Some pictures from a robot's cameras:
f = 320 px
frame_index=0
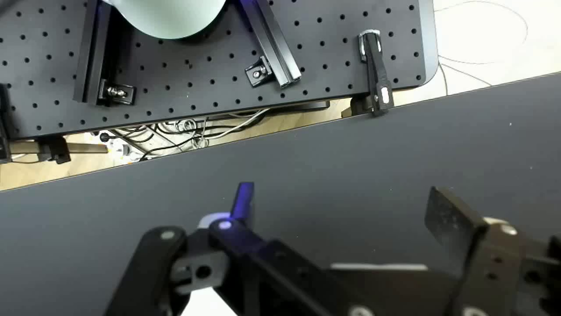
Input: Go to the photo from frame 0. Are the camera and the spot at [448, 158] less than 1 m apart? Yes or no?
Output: Yes
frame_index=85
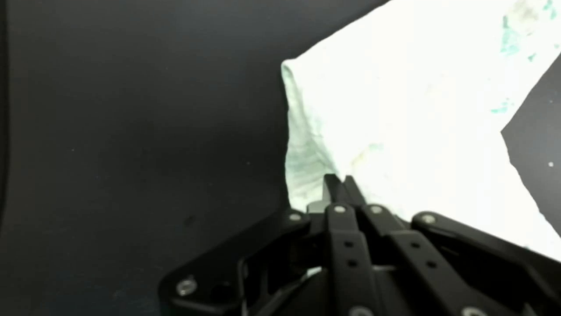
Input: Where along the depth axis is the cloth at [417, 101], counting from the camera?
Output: Approx. 0.17 m
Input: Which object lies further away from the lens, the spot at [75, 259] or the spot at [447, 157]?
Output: The spot at [75, 259]
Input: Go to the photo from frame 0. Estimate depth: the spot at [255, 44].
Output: Approx. 0.43 m
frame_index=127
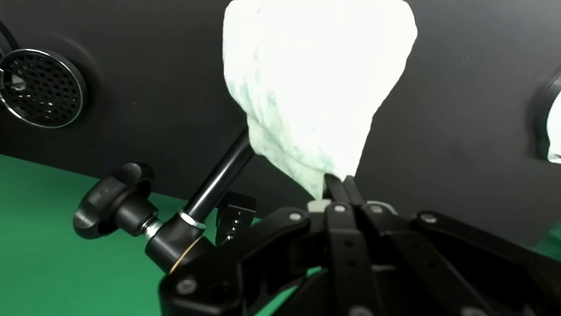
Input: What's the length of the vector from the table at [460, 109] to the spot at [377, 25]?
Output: Approx. 0.37 m
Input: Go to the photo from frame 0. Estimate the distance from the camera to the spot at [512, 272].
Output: Approx. 0.09 m
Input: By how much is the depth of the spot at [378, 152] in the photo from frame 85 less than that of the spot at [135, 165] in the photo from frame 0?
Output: 0.27 m
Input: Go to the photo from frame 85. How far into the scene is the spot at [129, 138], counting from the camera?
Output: Approx. 0.18 m
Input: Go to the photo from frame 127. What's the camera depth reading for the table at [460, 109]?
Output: Approx. 0.47 m
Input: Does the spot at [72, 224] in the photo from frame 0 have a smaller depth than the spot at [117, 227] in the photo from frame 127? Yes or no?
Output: No
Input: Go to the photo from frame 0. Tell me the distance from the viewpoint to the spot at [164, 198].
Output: Approx. 0.44 m
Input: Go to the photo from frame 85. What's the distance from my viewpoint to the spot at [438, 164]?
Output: Approx. 0.17 m
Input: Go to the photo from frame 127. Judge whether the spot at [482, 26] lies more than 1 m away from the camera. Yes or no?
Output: No
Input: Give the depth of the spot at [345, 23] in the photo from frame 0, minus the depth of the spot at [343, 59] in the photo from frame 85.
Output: 0.27 m
